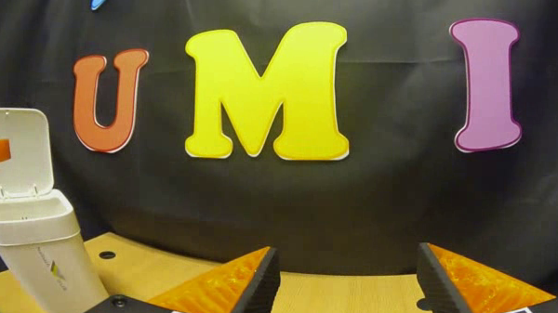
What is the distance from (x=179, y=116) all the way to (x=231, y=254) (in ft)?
1.247

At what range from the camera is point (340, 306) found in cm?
54.0

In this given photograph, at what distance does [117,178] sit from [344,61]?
2.045 feet

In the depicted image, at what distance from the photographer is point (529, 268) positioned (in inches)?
19.96

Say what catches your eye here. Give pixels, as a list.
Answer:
- bin (42, 254)

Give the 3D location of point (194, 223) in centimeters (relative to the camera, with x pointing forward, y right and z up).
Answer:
(66.8, -20.2, -17.9)

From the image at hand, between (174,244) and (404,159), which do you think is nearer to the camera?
(404,159)

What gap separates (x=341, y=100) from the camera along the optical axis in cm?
52.4

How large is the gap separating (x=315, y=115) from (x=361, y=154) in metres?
0.117

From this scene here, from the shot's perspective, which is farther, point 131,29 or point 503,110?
point 131,29

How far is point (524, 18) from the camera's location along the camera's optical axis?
400 millimetres

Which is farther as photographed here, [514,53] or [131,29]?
[131,29]

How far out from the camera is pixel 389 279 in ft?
2.029

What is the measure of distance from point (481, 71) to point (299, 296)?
2.123 ft

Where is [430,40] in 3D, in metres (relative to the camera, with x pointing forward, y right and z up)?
(0.467, 0.278, 0.246)

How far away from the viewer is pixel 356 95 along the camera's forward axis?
0.515 meters

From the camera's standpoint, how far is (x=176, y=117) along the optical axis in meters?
0.614

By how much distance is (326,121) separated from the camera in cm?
53.6
